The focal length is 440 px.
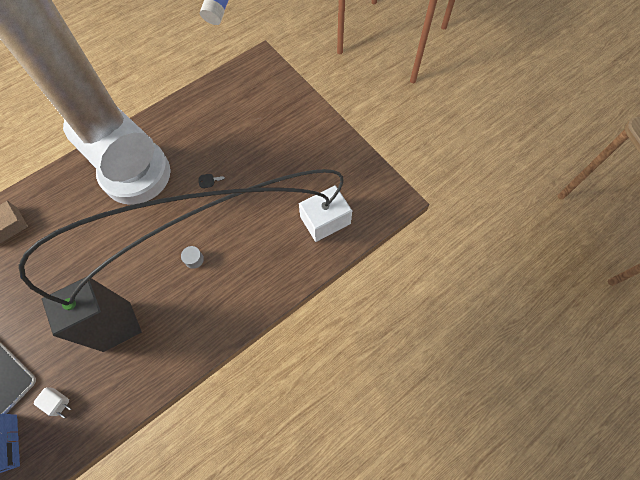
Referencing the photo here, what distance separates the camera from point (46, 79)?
0.54 metres

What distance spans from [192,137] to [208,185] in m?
0.12

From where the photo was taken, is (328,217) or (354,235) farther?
(354,235)

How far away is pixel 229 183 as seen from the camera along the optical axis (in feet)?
2.62

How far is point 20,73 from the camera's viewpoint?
206.0 centimetres

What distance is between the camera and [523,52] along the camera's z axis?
6.808 feet

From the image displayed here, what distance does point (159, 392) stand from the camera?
658 mm

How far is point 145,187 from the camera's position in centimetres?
75.6

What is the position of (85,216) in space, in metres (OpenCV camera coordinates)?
(-0.417, -0.042, 0.775)

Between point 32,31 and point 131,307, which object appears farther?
point 131,307

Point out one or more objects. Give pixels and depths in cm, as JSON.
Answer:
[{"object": "cylinder", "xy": [192, 257], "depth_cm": 71.8}]

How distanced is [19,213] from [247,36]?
1673mm

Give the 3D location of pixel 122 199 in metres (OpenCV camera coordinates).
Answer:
(-0.346, -0.071, 0.762)

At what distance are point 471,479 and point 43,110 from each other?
2276mm

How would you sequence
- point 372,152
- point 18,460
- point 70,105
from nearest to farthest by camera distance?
point 70,105 < point 18,460 < point 372,152

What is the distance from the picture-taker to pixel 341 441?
1430mm

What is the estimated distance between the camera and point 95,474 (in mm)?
1401

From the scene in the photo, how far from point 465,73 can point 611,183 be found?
0.79 m
